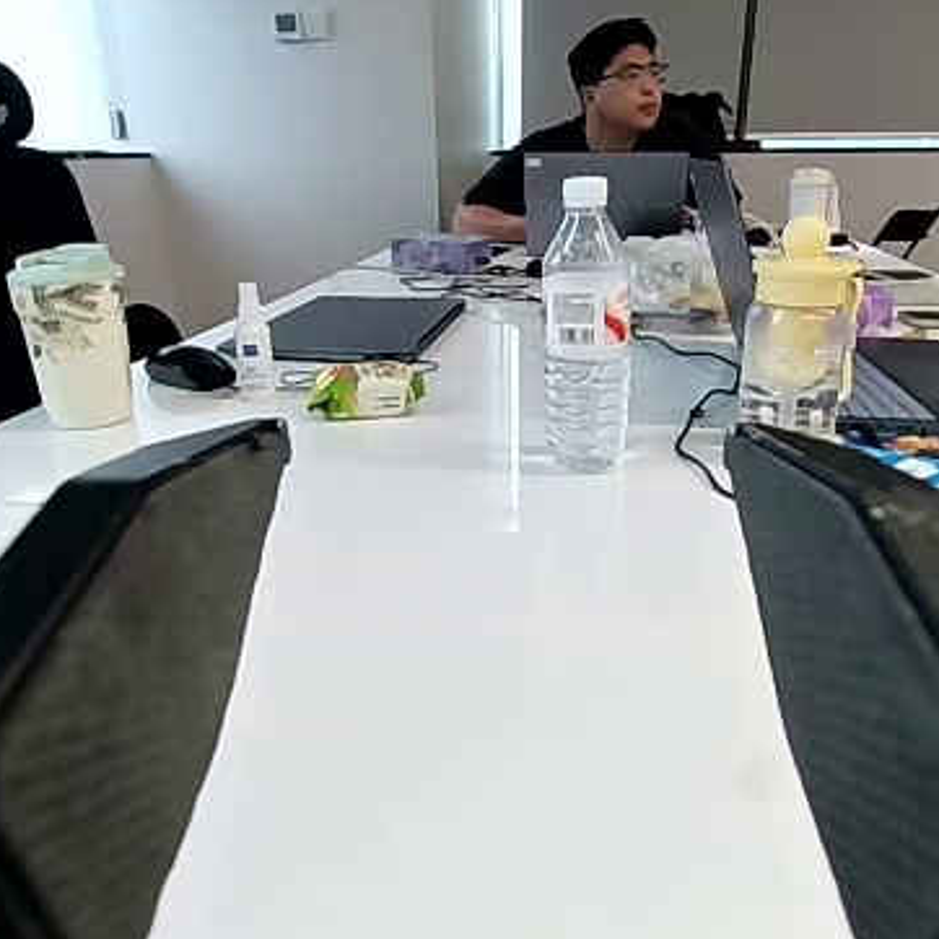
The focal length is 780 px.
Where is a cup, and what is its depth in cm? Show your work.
Location: (66, 289)
Edges: (64, 250), (76, 429)
Size in pixels = √((76 − 64)² + (429 − 250)²) = 179 px
Real size ≈ 15.7 cm
Depth = focal length × real size / size in pixels = 780 × 15.7 / 179 = 68.4 cm
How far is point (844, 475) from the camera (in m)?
0.075
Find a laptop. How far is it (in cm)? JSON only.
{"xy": [914, 385], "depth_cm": 79.7}
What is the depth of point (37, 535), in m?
0.065
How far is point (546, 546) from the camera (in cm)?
50.7
